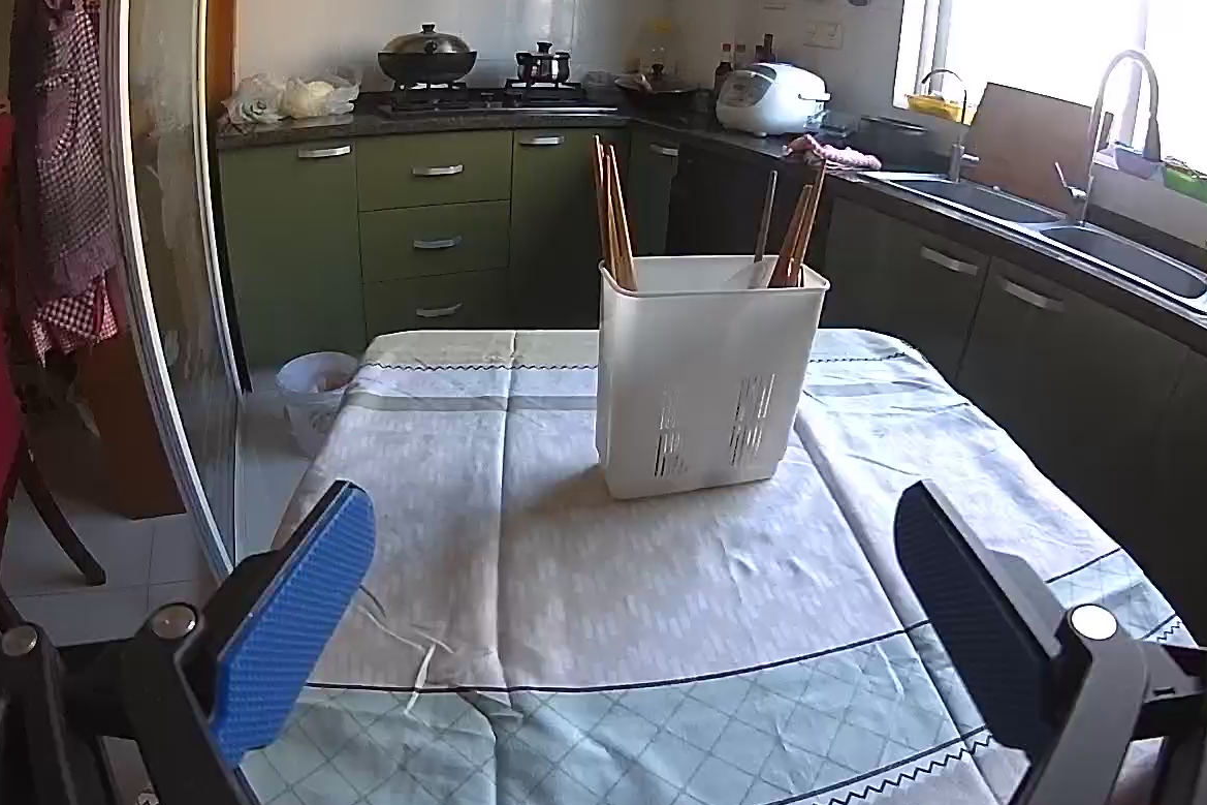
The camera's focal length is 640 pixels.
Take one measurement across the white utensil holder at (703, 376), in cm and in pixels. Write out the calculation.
True size: about 16.2 cm
Opposite edges: (712, 256), (712, 486)
Apparent size = 486 - 256 = 230 px
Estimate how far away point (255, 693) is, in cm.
6.4
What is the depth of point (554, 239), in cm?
201.1
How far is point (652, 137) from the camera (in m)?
1.866
